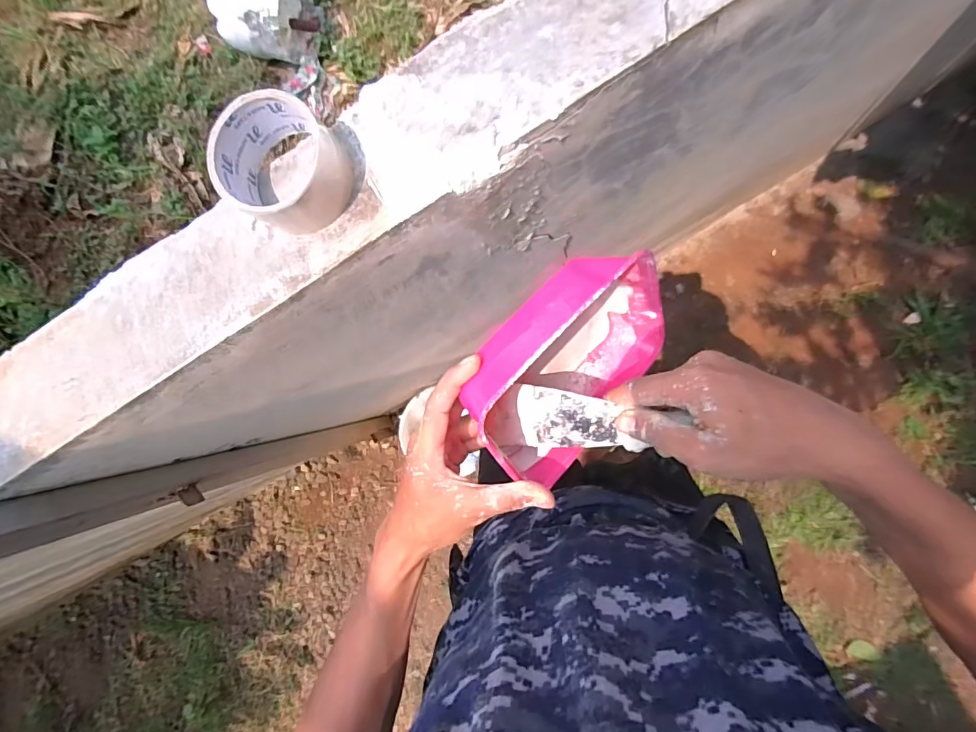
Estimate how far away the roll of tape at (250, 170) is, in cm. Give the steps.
Edge pixels: (223, 110), (334, 221)
Actual size ≈ 11.5 cm
Size in the image = √((334 - 223)² + (221 - 110)²) = 157 px
Focal length ≈ 460 px
Distance from the camera = focal length × actual size / size in the image = 460 × 11.5 / 157 = 33.7 cm
